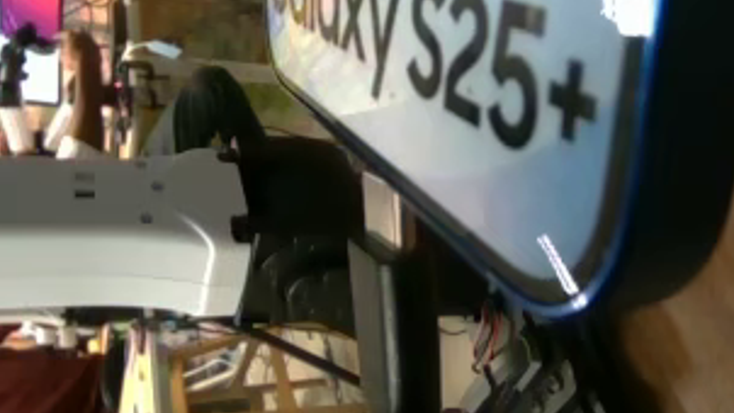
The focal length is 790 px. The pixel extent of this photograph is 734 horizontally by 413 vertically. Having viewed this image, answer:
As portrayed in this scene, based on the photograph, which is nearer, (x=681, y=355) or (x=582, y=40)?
(x=582, y=40)

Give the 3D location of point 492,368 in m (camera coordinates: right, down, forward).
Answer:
(0.064, 0.082, 0.400)

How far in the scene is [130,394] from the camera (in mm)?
1610

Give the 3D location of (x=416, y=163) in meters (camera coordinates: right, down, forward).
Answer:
(0.004, -0.004, 0.065)

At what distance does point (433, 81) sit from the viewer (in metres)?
0.060

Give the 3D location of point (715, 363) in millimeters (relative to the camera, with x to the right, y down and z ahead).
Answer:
(141, 63, 313)

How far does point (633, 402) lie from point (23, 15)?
2214 mm

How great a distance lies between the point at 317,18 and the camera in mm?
86

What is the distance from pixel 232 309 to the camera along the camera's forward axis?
35.7 cm

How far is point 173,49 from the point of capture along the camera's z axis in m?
2.046

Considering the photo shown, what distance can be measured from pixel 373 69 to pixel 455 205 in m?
0.019

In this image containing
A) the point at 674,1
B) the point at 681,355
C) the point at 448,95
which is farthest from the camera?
the point at 681,355

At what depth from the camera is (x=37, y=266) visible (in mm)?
322

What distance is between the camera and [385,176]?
0.237ft

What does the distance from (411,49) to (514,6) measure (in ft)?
0.052

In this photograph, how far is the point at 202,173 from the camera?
0.356 m

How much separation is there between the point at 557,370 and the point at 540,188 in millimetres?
335

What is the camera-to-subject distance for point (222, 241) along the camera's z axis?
334 millimetres

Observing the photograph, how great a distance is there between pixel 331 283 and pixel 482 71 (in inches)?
11.88

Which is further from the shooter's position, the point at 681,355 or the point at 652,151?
the point at 681,355

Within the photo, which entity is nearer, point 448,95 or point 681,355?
point 448,95

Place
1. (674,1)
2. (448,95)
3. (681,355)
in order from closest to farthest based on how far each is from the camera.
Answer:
1. (674,1)
2. (448,95)
3. (681,355)

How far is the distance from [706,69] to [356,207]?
328mm
